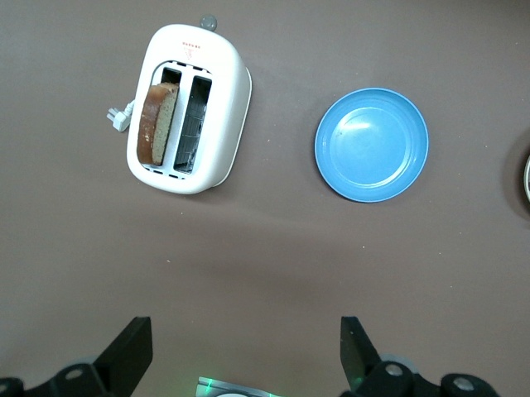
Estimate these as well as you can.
distance camera to the blue plate: 57.0 centimetres.
the blue plate width estimate: 19.6 centimetres.
the slice length estimate: 10.2 centimetres.
point-to-point distance the toaster located at 190,57–the slice located at 159,105: 8.3 centimetres.
